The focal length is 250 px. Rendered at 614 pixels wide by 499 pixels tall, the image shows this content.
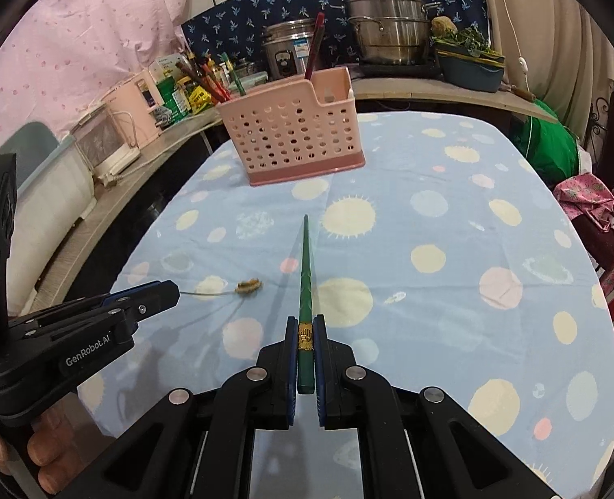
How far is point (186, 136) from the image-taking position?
51.6 centimetres

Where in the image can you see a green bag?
(548, 148)

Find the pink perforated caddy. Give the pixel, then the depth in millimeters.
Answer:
(292,139), 334 millimeters

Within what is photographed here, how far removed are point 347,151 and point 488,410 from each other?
35.1 cm

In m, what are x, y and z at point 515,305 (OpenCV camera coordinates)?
(0.189, 0.047, 0.166)

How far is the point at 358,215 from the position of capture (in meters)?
0.29

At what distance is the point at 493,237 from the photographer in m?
0.22

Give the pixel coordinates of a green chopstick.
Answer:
(305, 270)

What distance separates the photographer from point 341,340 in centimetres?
19.6

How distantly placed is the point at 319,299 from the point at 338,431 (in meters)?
0.12

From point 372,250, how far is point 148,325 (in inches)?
10.83

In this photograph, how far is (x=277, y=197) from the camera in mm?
351

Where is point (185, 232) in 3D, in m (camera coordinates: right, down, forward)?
(-0.189, -0.029, 0.360)

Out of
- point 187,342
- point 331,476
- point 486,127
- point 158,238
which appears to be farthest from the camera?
point 486,127

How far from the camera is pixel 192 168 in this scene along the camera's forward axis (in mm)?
725

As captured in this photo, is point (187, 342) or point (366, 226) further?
point (366, 226)

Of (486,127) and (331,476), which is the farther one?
(486,127)

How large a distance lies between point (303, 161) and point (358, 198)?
0.348 ft

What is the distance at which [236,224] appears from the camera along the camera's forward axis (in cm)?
33.6

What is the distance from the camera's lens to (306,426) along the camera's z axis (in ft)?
0.50
